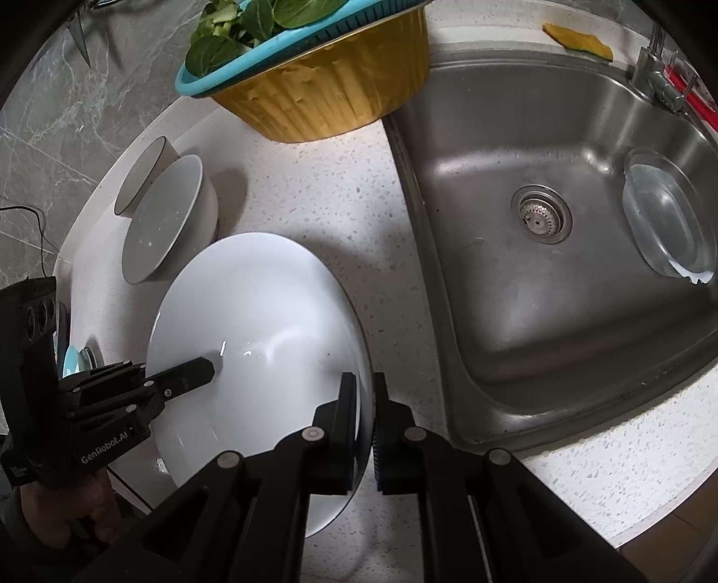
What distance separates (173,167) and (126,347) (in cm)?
21.3

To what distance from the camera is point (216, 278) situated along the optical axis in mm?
137

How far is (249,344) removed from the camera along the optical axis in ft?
0.528

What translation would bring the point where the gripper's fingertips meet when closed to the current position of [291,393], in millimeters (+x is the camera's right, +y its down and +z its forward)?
(-41, 13, 23)

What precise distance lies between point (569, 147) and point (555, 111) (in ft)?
0.298

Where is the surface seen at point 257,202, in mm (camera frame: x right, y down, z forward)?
(-85, -87, 206)

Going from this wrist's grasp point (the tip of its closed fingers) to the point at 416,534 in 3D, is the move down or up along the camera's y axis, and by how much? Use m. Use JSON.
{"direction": "down", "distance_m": 0.095}

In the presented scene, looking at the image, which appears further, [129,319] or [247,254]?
[129,319]

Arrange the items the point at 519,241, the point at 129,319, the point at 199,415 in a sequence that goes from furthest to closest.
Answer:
1. the point at 519,241
2. the point at 129,319
3. the point at 199,415

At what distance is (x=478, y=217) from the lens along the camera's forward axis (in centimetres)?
35.6

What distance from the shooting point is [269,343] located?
15.9cm

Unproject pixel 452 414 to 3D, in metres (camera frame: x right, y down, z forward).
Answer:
(0.051, 0.059, 0.140)

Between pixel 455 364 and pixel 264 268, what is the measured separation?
0.122 meters

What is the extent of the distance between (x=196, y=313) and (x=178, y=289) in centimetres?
1.9

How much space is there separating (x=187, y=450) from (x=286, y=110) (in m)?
0.240

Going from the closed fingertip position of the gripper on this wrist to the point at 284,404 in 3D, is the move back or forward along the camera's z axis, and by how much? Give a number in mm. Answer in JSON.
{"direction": "forward", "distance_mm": 23}

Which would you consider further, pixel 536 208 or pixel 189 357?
pixel 536 208

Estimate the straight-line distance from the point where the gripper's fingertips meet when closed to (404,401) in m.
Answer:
0.027

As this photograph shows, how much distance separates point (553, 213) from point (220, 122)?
498mm

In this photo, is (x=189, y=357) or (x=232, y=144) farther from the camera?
(x=232, y=144)

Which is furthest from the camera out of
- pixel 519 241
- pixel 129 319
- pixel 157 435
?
pixel 519 241

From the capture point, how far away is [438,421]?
13.0 cm

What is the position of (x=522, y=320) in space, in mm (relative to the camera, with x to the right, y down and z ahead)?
(208, 16, 312)

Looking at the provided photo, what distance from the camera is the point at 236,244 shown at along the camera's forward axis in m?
0.124

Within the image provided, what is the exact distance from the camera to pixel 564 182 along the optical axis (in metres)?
0.324

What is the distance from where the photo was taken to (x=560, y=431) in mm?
122

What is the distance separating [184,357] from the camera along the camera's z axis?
0.483ft
